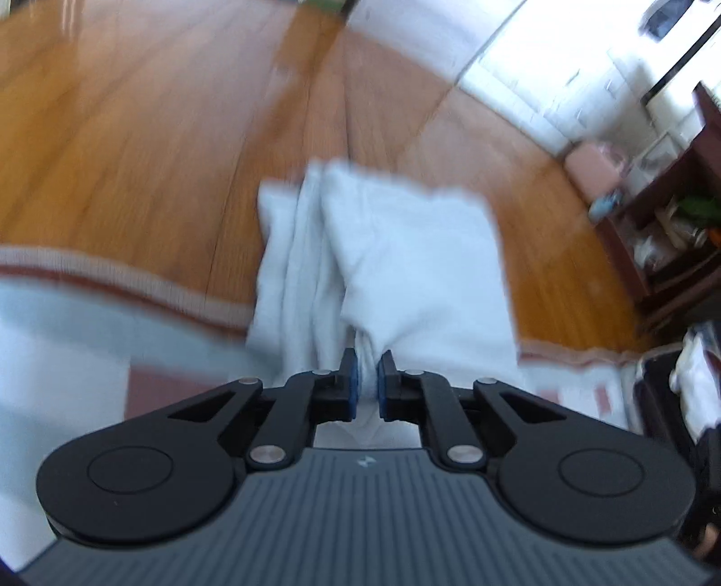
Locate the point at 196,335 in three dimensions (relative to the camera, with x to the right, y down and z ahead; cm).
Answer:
(-12.3, 3.6, 21.6)

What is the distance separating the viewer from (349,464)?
61mm

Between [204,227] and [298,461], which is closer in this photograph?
[298,461]

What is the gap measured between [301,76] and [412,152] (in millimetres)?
240

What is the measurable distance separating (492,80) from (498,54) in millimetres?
116

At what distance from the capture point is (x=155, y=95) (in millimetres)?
305

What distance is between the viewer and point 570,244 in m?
0.739

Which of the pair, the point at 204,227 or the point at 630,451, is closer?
the point at 630,451

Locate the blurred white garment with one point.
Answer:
(405,252)

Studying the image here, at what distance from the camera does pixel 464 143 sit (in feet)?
2.266

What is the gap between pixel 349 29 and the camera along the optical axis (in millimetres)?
817

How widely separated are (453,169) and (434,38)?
0.715m

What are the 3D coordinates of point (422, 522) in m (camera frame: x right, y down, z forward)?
(0.009, 0.039, 0.045)

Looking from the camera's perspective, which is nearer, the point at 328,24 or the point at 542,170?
the point at 328,24

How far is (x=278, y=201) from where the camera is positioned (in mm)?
312

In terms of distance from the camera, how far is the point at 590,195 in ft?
3.812

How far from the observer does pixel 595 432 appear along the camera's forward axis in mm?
61

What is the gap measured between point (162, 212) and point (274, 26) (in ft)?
2.074
